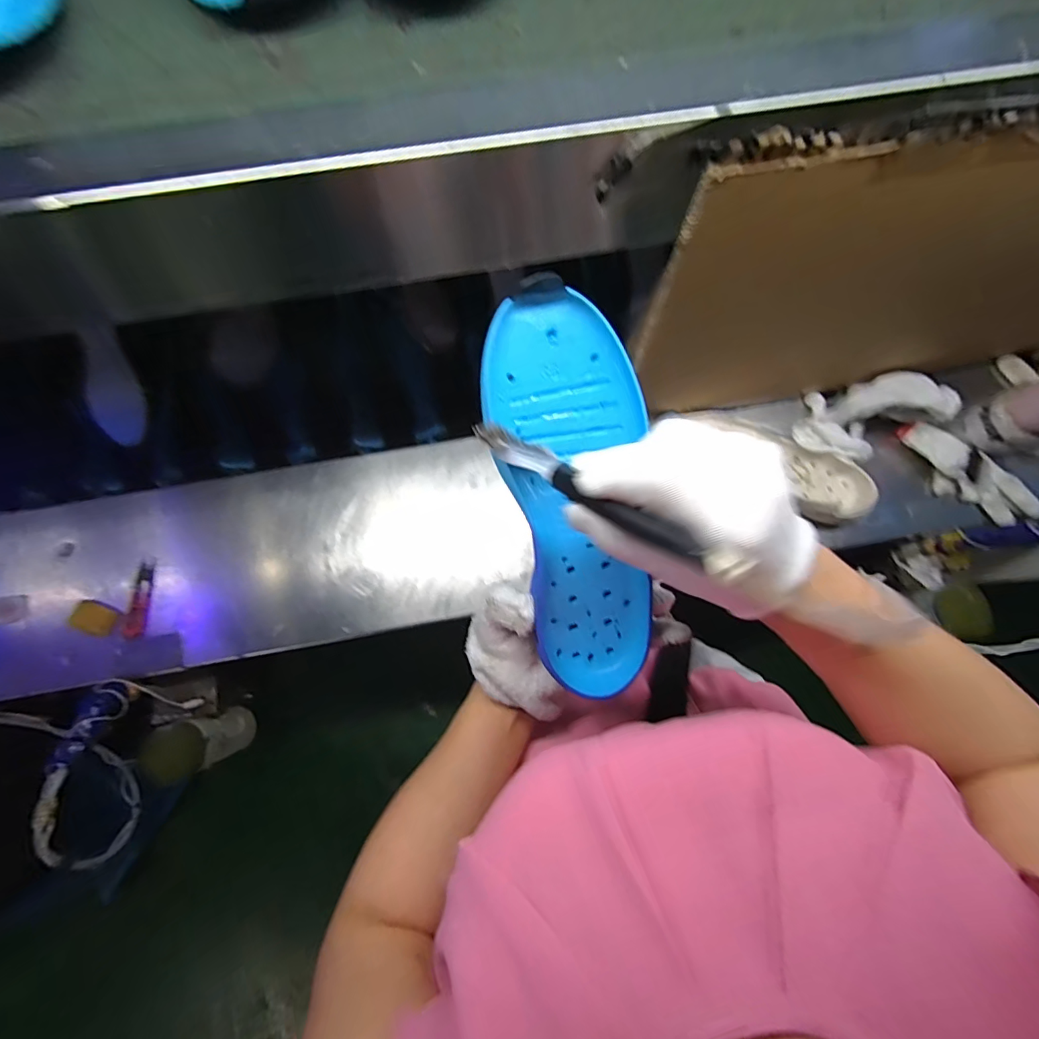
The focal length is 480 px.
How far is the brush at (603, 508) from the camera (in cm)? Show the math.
Opposite edges: (474, 429), (744, 574)
Actual span across the line of sight ≈ 15.7 cm
Span in the image = √((744 − 474)² + (574 − 429)²) = 306 px
Depth = focal length × actual span ÷ span in the image = 480 × 15.7 ÷ 306 = 24.6 cm
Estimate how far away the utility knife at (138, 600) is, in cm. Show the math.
Opposite edges: (148, 561), (130, 639)
Actual span across the line of sight ≈ 10.1 cm
Span in the image = √((148 − 130)² + (639 − 561)²) = 80 px
Depth = focal length × actual span ÷ span in the image = 480 × 10.1 ÷ 80 = 60.6 cm
